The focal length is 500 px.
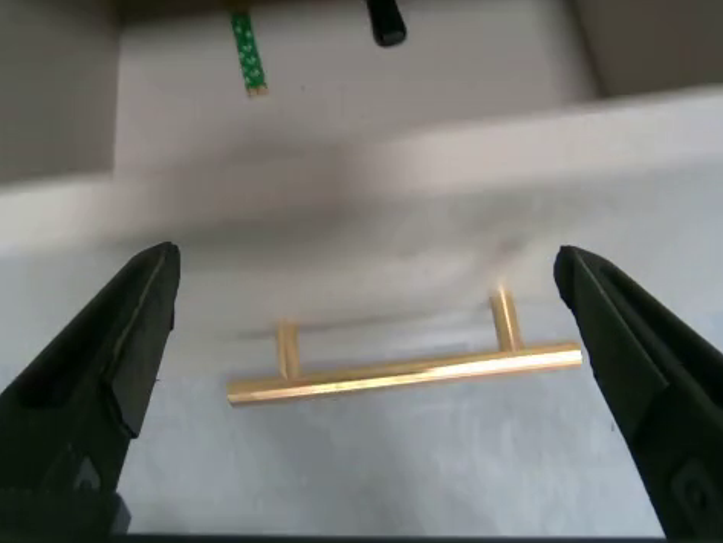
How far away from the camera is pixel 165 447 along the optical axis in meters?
0.59

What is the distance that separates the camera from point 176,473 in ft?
1.92

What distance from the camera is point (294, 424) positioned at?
1.768 ft

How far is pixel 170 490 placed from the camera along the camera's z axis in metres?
0.59

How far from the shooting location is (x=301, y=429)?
536 millimetres

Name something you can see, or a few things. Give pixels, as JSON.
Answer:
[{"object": "black utensil", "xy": [381, 20]}, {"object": "handle", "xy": [405, 372]}]
